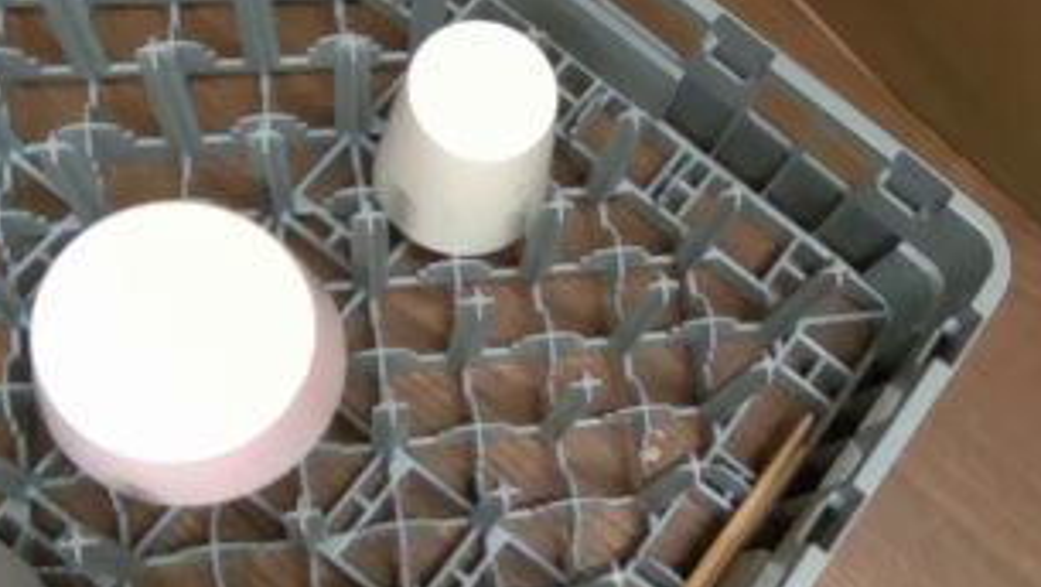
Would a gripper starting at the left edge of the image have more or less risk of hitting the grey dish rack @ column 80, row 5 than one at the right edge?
more
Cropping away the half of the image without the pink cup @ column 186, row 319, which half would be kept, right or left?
left
